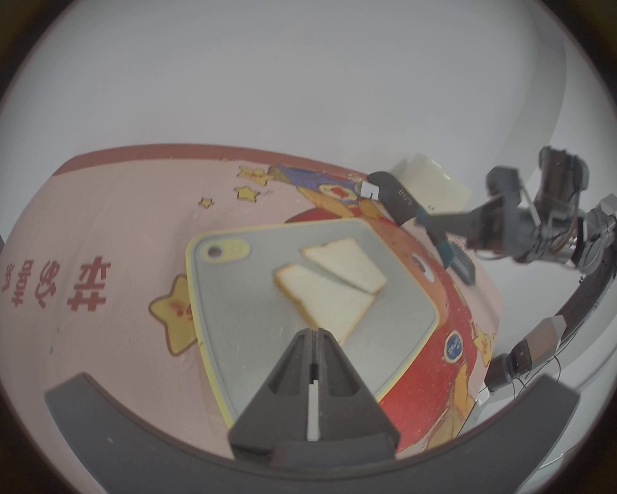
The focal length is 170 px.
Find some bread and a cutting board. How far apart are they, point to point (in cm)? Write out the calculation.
Bread: at (328, 304), depth ≈ 13.9 cm
Cutting board: at (247, 323), depth ≈ 11.2 cm
Offset in the image plane ≈ 6.3 cm
Depth offset = 13.9 - 11.2 = 2.7 cm
Total distance = √(offset in the image plane² + depth offset²) = √(6.3² + 2.7²) = 6.9 cm
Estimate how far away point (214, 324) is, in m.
0.103
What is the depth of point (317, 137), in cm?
39.5
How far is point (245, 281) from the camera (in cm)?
13.5
